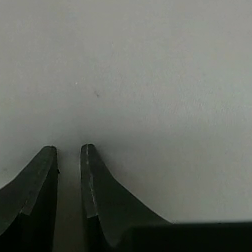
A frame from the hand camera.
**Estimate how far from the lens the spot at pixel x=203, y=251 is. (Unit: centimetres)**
3.4 centimetres

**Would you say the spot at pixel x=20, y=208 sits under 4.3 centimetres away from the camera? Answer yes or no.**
No

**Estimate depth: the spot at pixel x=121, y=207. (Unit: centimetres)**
8.9 centimetres

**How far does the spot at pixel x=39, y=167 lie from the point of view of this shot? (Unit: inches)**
4.6 inches

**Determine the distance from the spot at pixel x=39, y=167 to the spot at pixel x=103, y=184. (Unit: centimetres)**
2.5 centimetres

